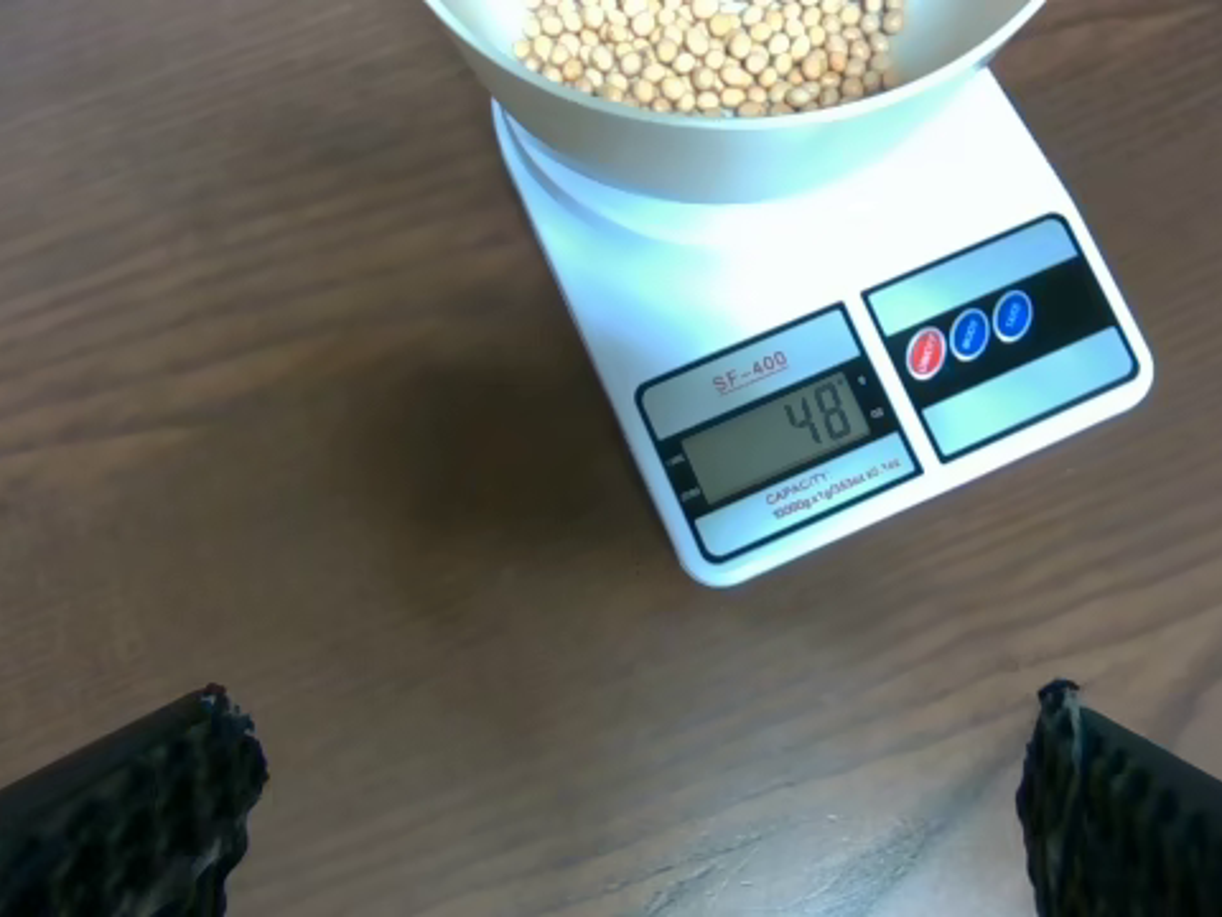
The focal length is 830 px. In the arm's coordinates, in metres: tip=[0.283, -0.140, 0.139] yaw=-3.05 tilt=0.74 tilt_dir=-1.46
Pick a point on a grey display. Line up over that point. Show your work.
Grey display: at (800, 424)
Going straight down, the gripper lands at: (651, 721)
Offset right in the image ≈ 0.043 m
Offset up in the image ≈ 0.081 m
Image right, in the arm's axes = (cos(yaw), sin(yaw)) = (cos(-3.05), sin(-3.05)) = (-0.996, -0.091)
Image up, in the arm's axes = (-sin(yaw), cos(yaw)) = (0.091, -0.996)
Move = offset right · image right + offset up · image up = 0.043 · (-0.996, -0.091) + 0.081 · (0.091, -0.996) = (-0.035, -0.085) m
Goal = tip + move = (0.283, -0.140) + (-0.035, -0.085) = (0.248, -0.225) m
Distance to move = √((-0.035)² + (-0.085)²) = 0.092 m
Lined up to begin with (within 0.02 m)? 0.092 ≥ 0.02, so no
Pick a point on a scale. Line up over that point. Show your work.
Scale: at (856, 334)
Going straight down, the gripper lands at: (651, 721)
Offset right in the image ≈ 0.059 m
Offset up in the image ≈ 0.107 m
Image right, in the arm's axes = (cos(yaw), sin(yaw)) = (cos(-3.05), sin(-3.05)) = (-0.996, -0.091)
Image up, in the arm's axes = (-sin(yaw), cos(yaw)) = (0.091, -0.996)
Move = offset right · image right + offset up · image up = 0.059 · (-0.996, -0.091) + 0.107 · (0.091, -0.996) = (-0.049, -0.112) m
Goal = tip + move = (0.283, -0.140) + (-0.049, -0.112) = (0.234, -0.252) m
Distance to move = √((-0.049)² + (-0.112)²) = 0.122 m
Lined up to begin with (within 0.02 m)? 0.122 ≥ 0.02, so no
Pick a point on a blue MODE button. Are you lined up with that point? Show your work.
Blue MODE button: at (1014, 309)
Going straight down, the gripper lands at: (651, 721)
Offset right in the image ≈ 0.106 m
Offset up in the image ≈ 0.116 m
Image right, in the arm's axes = (cos(yaw), sin(yaw)) = (cos(-3.05), sin(-3.05)) = (-0.996, -0.091)
Image up, in the arm's axes = (-sin(yaw), cos(yaw)) = (0.091, -0.996)
Move = offset right · image right + offset up · image up = 0.106 · (-0.996, -0.091) + 0.116 · (0.091, -0.996) = (-0.095, -0.125) m
Goal = tip + move = (0.283, -0.140) + (-0.095, -0.125) = (0.188, -0.265) m
Distance to move = √((-0.095)² + (-0.125)²) = 0.157 m
Lined up (within 0.02 m)? 0.157 ≥ 0.02, so no
